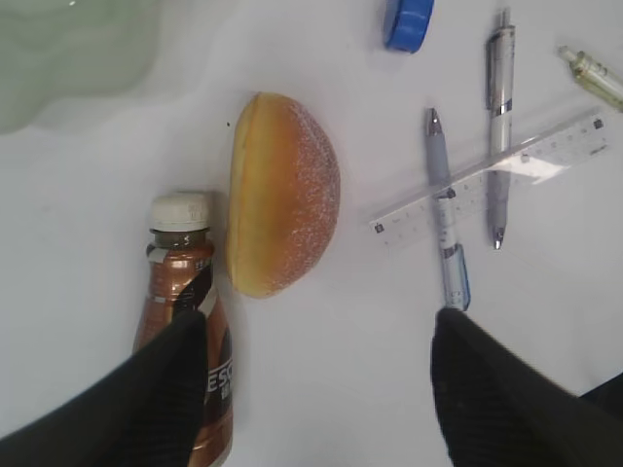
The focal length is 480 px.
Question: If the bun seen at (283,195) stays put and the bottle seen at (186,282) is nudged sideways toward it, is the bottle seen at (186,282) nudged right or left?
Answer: right

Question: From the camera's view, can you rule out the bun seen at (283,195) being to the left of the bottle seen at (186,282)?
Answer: yes

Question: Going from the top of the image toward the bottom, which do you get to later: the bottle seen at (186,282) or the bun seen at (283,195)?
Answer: the bottle

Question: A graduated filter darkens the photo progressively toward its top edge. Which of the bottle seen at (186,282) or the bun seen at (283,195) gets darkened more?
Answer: the bun

